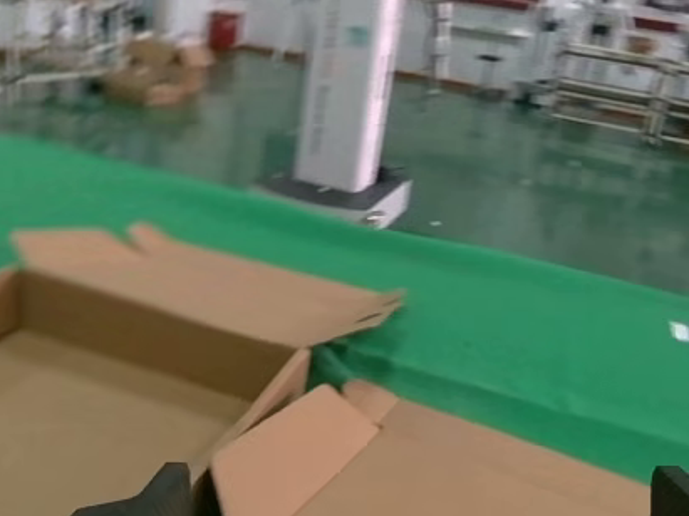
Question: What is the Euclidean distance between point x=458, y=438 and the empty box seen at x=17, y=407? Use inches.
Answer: 11.8 in

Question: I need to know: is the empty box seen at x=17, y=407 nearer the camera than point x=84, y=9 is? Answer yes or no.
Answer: yes

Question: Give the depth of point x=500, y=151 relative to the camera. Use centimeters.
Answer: 453.1 cm

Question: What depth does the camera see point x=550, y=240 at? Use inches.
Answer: 122.5 in

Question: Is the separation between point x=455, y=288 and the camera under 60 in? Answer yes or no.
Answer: yes

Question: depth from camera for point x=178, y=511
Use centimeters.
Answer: 14.4 cm

